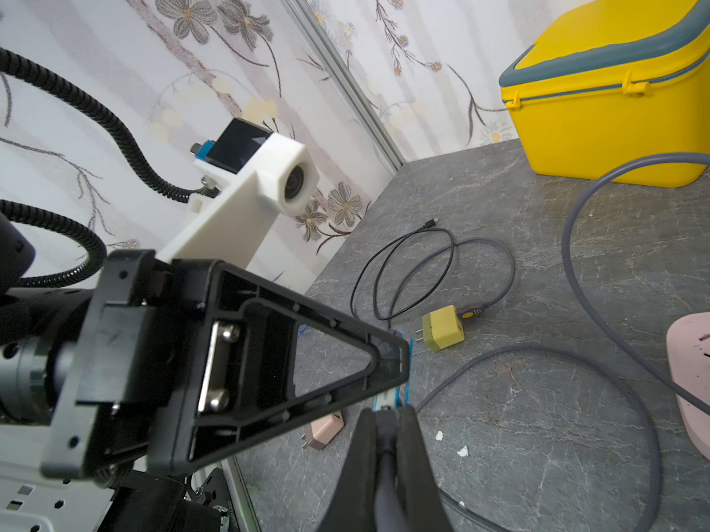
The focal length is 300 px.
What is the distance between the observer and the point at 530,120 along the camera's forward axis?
38.0 cm

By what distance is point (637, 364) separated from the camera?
231mm

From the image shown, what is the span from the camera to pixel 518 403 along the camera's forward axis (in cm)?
27.5

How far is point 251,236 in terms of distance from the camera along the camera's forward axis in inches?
6.69

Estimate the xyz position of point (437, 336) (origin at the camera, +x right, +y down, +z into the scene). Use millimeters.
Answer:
(101, 79, 355)

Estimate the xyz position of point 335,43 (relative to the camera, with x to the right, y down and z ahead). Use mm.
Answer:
(-42, -496, 709)

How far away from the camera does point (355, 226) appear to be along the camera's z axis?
0.844 metres

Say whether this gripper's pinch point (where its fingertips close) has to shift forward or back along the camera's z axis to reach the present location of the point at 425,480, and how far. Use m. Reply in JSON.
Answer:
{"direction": "back", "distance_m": 0.029}

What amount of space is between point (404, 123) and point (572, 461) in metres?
0.719

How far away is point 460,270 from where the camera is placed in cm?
43.2

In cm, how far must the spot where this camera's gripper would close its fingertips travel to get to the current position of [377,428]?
1.4

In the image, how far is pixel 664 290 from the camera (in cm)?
24.7

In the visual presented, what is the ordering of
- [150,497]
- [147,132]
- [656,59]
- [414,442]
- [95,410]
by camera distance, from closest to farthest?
[414,442], [95,410], [656,59], [150,497], [147,132]

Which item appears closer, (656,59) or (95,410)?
(95,410)

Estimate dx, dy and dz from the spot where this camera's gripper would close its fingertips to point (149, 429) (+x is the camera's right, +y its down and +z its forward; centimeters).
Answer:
(-8.0, 0.4, 1.7)

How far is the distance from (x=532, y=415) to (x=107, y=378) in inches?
11.95

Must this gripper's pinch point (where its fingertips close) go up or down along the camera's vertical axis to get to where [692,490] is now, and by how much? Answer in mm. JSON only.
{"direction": "down", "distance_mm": 88}

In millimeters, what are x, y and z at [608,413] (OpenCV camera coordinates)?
(206, 112, 226)

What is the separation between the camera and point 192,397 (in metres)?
0.113

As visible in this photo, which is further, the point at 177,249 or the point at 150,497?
the point at 150,497

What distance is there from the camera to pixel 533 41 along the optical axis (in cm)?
44.7

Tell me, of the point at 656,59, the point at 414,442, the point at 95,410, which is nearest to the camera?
the point at 414,442

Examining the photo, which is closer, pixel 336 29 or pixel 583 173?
pixel 583 173

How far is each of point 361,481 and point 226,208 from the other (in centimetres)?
12.5

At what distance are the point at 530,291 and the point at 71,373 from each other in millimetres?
376

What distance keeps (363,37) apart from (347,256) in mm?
451
